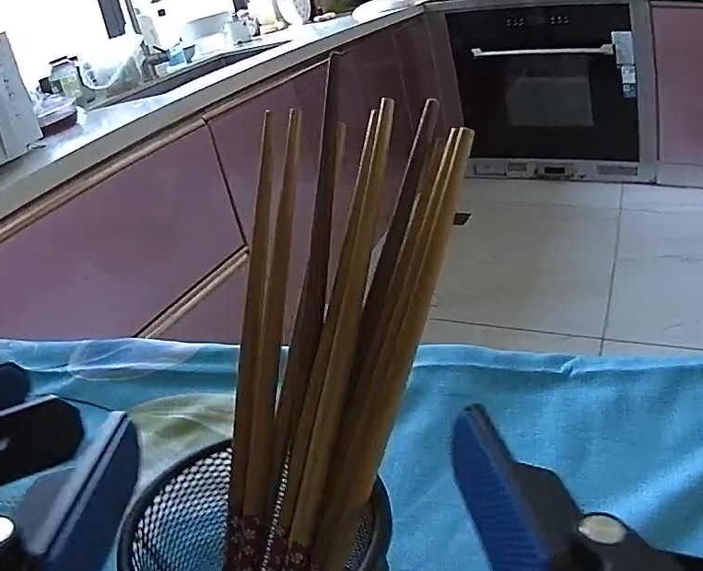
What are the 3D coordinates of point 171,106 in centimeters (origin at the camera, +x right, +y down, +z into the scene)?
(-35.0, -35.6, 103.9)

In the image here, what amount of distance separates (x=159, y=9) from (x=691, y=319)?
1.80 meters

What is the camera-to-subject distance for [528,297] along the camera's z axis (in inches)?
65.17

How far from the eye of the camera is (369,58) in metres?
1.77

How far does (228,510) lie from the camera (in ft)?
0.62

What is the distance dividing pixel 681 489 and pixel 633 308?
1.43 m

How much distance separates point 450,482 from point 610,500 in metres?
0.08

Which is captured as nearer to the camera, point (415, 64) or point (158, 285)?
point (158, 285)

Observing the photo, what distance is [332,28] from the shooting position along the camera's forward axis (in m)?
1.73

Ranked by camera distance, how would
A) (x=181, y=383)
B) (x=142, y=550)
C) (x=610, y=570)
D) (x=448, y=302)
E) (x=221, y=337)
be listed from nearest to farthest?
(x=610, y=570) < (x=142, y=550) < (x=181, y=383) < (x=221, y=337) < (x=448, y=302)

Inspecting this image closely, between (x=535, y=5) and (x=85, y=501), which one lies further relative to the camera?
(x=535, y=5)

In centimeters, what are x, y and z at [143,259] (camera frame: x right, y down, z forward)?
(-38.9, -4.9, 100.9)

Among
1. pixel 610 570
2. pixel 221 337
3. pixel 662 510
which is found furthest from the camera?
pixel 221 337

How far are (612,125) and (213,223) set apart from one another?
1686 millimetres

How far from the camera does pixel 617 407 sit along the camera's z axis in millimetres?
291

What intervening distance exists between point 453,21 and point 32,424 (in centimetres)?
232.1

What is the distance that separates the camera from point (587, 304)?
1.57 metres

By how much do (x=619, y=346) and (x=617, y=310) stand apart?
160 mm

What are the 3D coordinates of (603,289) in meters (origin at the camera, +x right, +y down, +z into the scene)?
(0.767, 0.014, 1.602)

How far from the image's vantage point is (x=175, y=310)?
1.10 metres

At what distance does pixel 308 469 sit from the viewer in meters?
0.17

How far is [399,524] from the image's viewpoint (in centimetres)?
26.2

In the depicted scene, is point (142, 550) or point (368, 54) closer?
point (142, 550)
